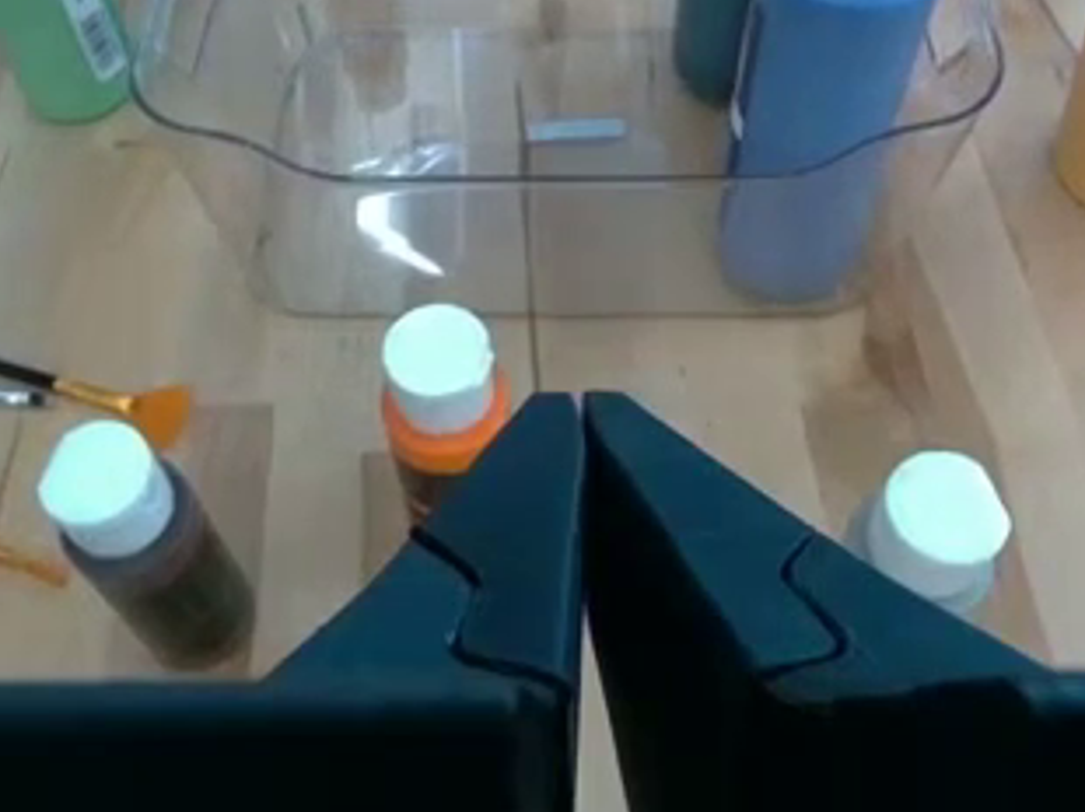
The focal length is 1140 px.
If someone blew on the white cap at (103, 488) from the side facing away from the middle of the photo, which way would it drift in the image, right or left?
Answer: Right
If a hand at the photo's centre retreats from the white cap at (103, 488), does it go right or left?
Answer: Right
